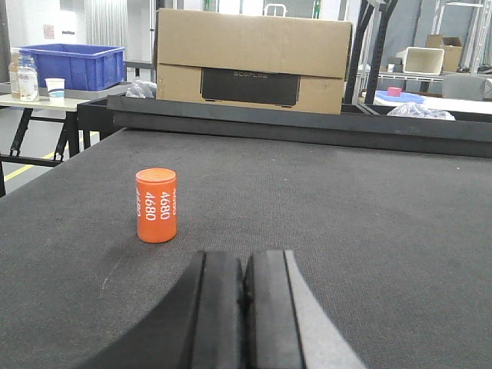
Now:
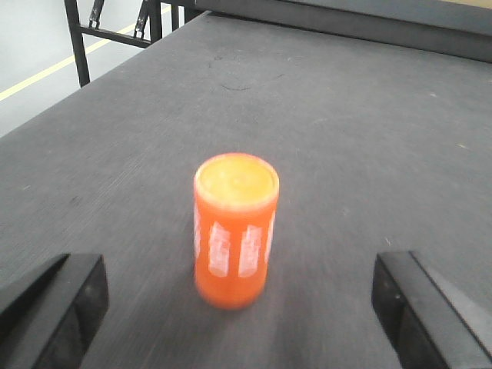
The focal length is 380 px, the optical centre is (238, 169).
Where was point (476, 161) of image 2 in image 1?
[292, 185]
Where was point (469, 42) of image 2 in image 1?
[296, 132]
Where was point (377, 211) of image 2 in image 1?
[236, 207]
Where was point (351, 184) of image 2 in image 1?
[223, 198]
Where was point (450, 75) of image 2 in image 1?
[285, 150]
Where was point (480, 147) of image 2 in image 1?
[296, 179]
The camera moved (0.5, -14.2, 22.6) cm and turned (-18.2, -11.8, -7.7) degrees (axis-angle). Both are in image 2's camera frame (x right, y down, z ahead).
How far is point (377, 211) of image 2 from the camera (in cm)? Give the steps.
In image 1: (236, 207)
Lens distortion: small
Corrected for the turn = (236, 207) rotated by (18.2, 11.8, 7.7) degrees = (320, 89)
Disparity in y = 89 - 211 = -122 px
Pixels from centre = 89 - 169 = -80 px
Depth = (focal length * move down - pixels from centre * move ahead) / disparity = (380 * (-14.2) - (-80) * 22.6) / (-122) = (-5396 - (-1808)) / (-122) = -3588 / (-122) = 29.4 cm
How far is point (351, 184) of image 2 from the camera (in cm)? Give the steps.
In image 1: (223, 198)
Lens distortion: small
Corrected for the turn = (223, 198) rotated by (18.2, 11.8, 7.7) degrees = (307, 78)
Disparity in y = 78 - 184 = -106 px
Pixels from centre = 78 - 169 = -91 px
Depth = (focal length * move down - pixels from centre * move ahead) / disparity = (380 * (-14.2) - (-91) * 22.6) / (-106) = (-5396 - (-2056.6)) / (-106) = -3339.4 / (-106) = 31.5 cm
